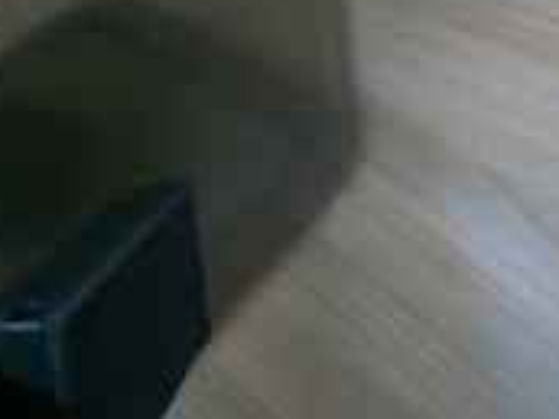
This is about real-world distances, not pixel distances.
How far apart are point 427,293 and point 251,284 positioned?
4.0 centimetres

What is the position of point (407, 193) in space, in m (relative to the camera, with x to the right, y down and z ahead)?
(0.031, -0.004, 0.165)

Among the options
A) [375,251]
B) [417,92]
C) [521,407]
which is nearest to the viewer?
[521,407]

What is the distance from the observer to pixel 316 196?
17.2 cm

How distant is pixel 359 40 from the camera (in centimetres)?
19.9

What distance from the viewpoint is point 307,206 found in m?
0.171

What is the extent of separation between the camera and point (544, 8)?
186 millimetres

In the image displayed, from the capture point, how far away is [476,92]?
0.579 ft

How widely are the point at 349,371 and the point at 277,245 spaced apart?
3.6 cm

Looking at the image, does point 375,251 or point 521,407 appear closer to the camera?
point 521,407

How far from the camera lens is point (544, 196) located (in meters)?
0.154

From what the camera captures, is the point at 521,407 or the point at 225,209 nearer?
the point at 521,407

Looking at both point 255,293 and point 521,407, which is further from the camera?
point 255,293

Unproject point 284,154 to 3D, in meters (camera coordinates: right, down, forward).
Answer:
(0.002, -0.014, 0.180)

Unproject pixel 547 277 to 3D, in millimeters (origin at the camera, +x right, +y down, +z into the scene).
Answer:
(57, 15, 143)

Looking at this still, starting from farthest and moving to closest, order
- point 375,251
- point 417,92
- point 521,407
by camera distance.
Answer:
1. point 417,92
2. point 375,251
3. point 521,407

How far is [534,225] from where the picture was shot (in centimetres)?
15.0

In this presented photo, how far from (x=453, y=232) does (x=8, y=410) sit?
0.106 meters

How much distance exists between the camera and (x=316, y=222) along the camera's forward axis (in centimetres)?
16.7

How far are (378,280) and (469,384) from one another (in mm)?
31

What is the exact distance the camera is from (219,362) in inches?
6.05

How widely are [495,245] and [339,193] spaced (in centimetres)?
4.0
